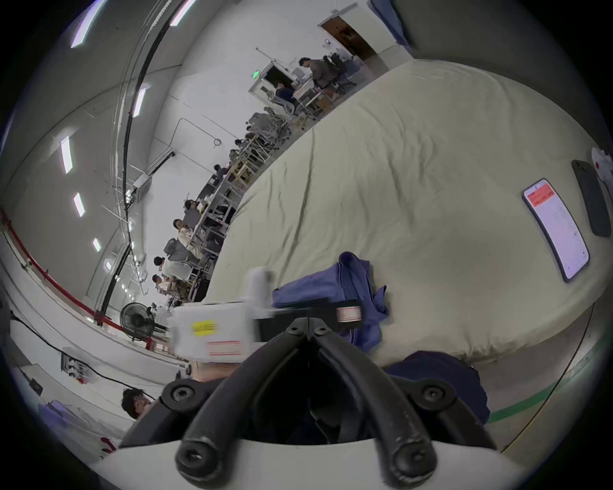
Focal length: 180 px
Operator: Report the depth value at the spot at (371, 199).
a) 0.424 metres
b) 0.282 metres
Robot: a
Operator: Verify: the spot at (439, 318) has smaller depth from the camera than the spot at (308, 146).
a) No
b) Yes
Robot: b
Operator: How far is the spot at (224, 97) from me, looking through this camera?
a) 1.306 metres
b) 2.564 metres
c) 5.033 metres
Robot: c
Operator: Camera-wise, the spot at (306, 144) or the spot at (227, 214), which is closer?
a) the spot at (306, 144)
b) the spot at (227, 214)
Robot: a
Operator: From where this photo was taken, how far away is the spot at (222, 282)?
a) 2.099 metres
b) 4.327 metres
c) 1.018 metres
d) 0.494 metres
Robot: c
